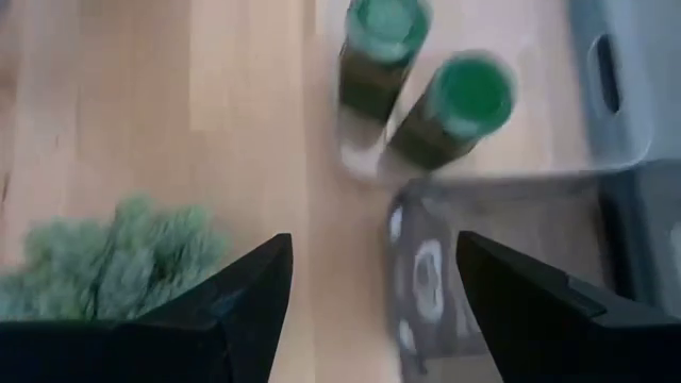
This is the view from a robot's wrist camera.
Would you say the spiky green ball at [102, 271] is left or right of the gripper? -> left
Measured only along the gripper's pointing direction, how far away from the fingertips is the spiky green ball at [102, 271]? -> 3.1cm or so.
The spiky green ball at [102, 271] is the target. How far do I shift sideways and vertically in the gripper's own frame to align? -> Go 11.4cm to the left and 2.8cm down.
